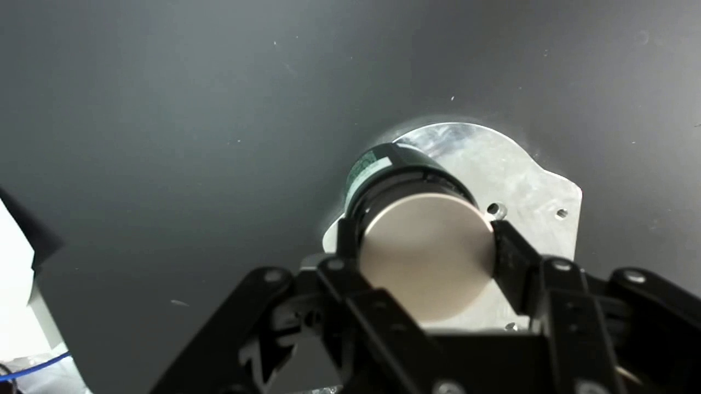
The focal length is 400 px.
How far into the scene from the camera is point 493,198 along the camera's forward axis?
0.945 feet

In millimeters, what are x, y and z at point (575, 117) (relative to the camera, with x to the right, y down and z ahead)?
(161, -59, 289)

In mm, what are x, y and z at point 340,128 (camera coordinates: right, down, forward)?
(-9, -52, 297)

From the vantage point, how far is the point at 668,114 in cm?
28.7

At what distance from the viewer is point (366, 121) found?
0.295 metres

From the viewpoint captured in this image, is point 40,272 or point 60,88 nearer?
point 60,88

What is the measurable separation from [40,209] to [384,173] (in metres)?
0.302

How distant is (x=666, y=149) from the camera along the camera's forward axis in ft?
0.965

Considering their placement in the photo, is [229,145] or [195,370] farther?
[229,145]

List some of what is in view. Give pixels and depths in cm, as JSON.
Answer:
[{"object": "metal plate", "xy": [530, 186], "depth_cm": 28.5}]

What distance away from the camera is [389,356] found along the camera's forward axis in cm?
7.9

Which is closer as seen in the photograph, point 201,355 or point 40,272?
point 201,355

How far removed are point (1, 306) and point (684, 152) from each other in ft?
1.916

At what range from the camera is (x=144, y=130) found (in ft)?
0.994

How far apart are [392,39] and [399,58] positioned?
14 millimetres

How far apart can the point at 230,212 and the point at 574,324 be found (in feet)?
0.894

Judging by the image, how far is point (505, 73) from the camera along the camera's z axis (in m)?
0.283

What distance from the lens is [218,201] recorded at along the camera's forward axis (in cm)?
31.7
